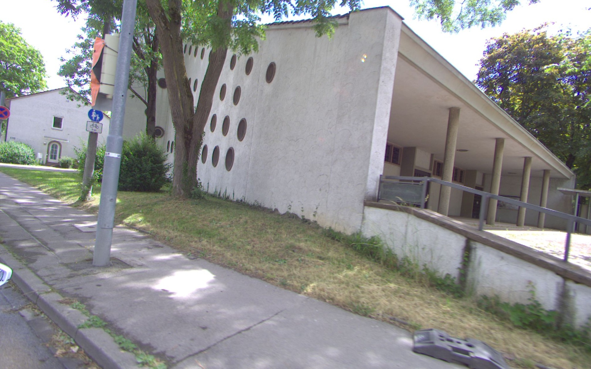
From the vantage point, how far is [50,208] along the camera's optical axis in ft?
27.6

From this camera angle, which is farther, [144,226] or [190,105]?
[190,105]

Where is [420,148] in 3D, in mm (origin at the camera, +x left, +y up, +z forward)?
(-6979, 2408, 17230)

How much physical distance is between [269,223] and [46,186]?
37.6 feet

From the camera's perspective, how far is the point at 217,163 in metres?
14.2

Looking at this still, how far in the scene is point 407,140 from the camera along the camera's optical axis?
15467mm

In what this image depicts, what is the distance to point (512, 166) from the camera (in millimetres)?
19108

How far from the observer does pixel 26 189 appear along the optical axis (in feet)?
39.3

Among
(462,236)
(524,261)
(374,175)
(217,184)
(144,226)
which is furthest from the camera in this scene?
(217,184)

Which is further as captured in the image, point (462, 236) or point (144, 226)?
point (144, 226)

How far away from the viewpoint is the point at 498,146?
12.7 m

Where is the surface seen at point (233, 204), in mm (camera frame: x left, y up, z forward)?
(2190, -402, 10485)

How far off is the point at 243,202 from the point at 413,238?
7164 millimetres

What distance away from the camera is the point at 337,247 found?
5.64 meters

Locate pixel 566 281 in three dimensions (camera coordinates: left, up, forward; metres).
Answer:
(-2.87, -0.91, 3.23)

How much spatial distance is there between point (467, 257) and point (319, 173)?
12.9 ft

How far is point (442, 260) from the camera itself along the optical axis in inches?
174

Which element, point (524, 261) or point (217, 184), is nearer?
point (524, 261)

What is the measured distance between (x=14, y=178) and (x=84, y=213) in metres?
11.8

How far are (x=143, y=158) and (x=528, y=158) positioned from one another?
18.4m

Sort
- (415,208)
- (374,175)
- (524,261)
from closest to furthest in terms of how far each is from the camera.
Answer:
1. (524,261)
2. (415,208)
3. (374,175)

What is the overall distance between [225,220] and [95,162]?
432 inches

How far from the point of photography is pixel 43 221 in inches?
261
